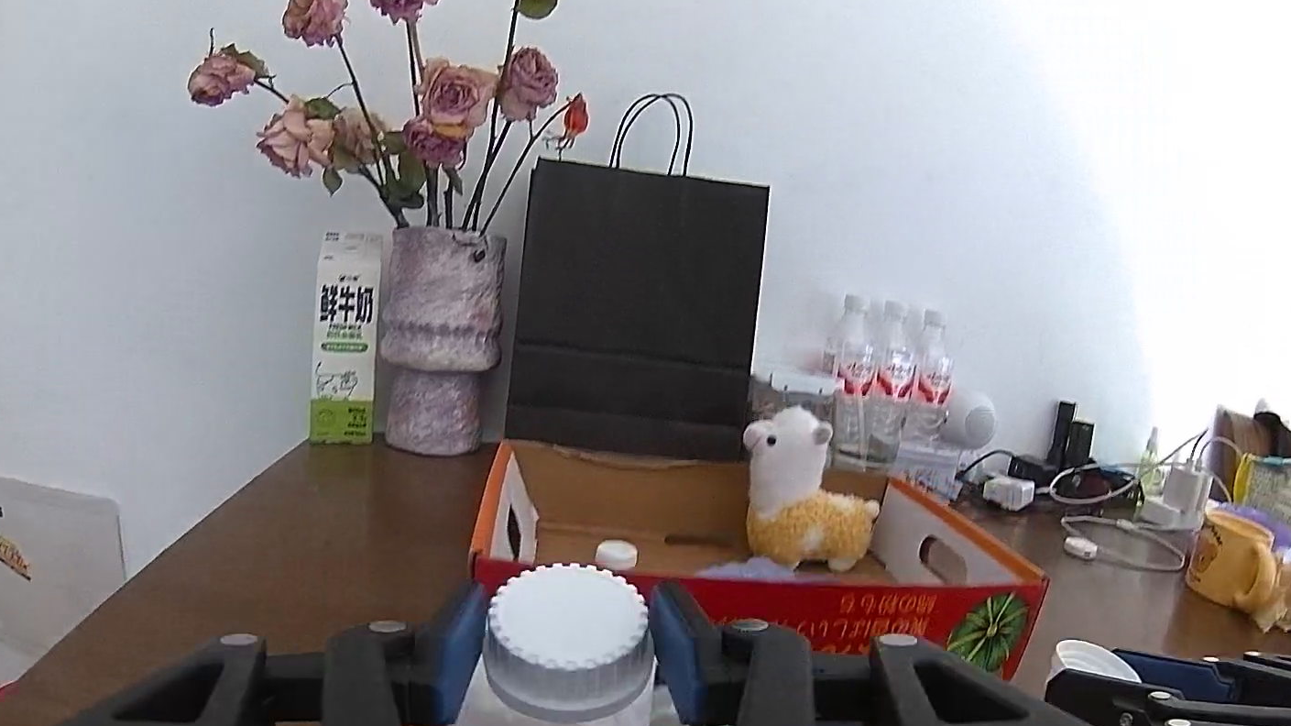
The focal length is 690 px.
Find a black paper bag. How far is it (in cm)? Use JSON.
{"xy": [640, 271], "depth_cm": 70.1}
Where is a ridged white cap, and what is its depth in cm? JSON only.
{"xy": [568, 644], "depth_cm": 13.1}
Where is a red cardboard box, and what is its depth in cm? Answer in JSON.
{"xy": [645, 495], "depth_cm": 54.2}
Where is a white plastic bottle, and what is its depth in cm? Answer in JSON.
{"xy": [935, 363], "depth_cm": 80.0}
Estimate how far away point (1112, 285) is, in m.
0.82
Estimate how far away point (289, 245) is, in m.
0.78
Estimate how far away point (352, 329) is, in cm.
71.6
